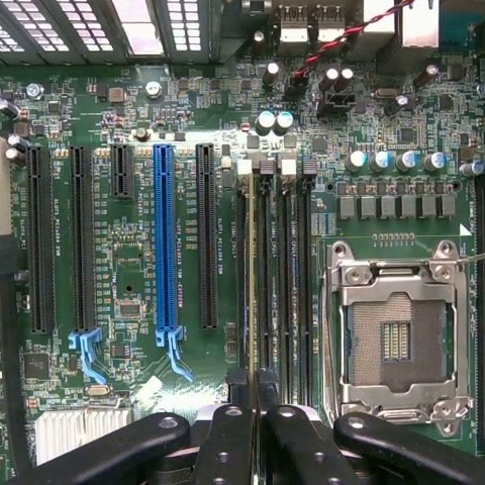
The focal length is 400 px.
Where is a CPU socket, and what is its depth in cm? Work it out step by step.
Pixel: (401, 335)
Endpoints: (337, 341), (467, 334)
Apparent size = √((467 - 337)² + (341 - 334)²) = 130 px
True size ≈ 6.9 cm
Distance = focal length · true size / apparent size = 400 · 6.9 / 130 = 21.2 cm
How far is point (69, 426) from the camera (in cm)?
19.1
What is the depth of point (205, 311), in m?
0.20
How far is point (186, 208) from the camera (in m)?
0.20
